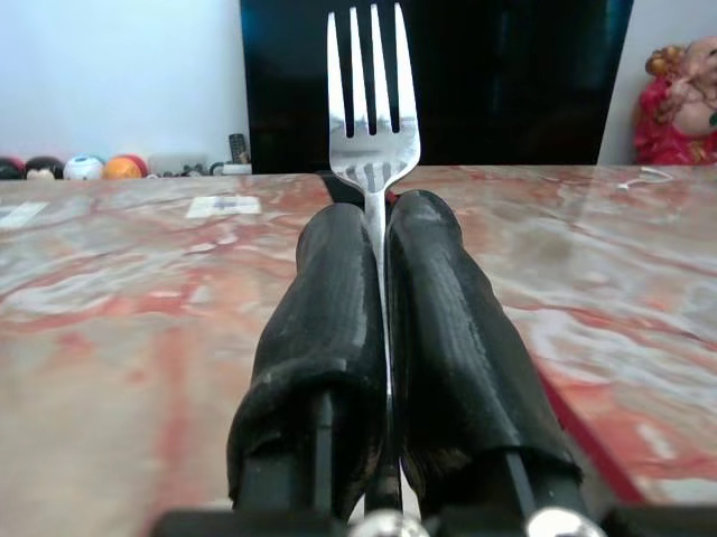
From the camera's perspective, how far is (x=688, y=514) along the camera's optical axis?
5.4 cm

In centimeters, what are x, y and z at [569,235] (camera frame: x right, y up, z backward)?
(25.6, 3.5, -55.2)

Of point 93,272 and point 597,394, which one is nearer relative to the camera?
point 597,394

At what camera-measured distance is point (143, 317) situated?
37.6 cm

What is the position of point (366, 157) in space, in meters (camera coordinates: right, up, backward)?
(0.002, 0.027, -0.116)

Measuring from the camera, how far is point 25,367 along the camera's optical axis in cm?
31.1

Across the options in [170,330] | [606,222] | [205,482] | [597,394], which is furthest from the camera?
[606,222]

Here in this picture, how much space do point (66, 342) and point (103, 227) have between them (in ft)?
0.920

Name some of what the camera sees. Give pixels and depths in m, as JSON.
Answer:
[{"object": "fork", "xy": [376, 154], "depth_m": 0.116}]

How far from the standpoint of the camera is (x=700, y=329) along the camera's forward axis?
1.169 ft

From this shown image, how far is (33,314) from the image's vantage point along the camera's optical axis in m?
0.376

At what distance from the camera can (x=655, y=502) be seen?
0.214m

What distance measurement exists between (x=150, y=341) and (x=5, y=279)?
0.210 metres

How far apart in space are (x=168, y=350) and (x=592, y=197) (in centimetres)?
66.5

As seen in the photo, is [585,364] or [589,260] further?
[589,260]

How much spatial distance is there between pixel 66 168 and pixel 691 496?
144.9 cm

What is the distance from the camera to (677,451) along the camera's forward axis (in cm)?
24.3

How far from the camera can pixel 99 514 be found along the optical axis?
0.691 feet
